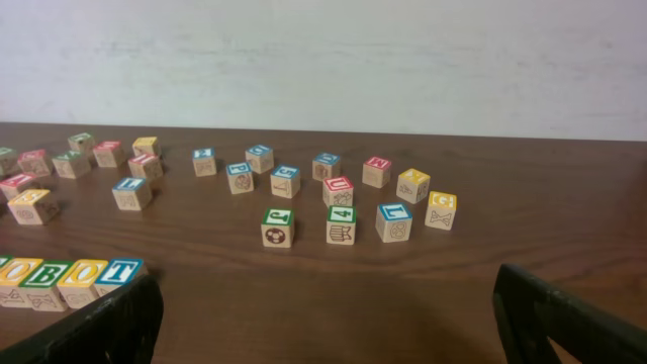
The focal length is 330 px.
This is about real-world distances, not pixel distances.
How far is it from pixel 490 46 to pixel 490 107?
0.108 meters

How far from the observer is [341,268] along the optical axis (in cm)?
32.9

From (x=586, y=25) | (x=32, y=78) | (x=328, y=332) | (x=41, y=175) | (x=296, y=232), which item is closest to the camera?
(x=328, y=332)

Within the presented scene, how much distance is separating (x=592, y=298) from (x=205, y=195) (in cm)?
43.6

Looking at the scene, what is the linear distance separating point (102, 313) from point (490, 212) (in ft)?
1.399

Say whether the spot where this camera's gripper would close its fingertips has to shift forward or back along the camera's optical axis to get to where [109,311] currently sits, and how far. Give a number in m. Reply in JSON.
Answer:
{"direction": "back", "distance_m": 0.021}

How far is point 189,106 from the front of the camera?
62.2 centimetres

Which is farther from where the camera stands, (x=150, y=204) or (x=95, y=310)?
(x=150, y=204)

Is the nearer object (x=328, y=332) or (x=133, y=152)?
(x=328, y=332)

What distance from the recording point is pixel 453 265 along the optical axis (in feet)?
1.090

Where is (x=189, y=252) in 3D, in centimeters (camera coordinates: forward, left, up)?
(34.7, 13.9, -7.6)

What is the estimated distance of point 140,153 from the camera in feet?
1.653

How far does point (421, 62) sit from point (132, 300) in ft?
1.886

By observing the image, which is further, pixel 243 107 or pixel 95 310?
pixel 243 107

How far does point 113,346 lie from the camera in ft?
0.237

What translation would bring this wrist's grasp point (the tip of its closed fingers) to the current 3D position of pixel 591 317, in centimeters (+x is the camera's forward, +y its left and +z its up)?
(-3.2, -5.2, 0.8)

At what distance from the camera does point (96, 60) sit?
588 mm

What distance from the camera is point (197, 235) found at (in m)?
0.371

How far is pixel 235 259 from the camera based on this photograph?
33.8 centimetres

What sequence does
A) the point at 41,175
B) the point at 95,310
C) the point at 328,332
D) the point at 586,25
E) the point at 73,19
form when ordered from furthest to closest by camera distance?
the point at 73,19
the point at 586,25
the point at 41,175
the point at 328,332
the point at 95,310

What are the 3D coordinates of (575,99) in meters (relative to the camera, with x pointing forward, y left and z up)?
(0.577, -0.454, 0.144)

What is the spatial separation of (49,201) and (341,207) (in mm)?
350

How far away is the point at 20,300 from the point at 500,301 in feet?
1.203

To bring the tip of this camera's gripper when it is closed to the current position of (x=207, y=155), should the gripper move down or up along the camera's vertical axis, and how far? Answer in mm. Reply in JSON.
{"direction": "up", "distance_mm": 72}

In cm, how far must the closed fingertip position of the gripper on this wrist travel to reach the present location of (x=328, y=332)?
19.6

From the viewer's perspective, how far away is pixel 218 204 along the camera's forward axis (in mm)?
421

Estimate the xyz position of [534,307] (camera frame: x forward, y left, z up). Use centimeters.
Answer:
(7.6, -5.0, -3.0)
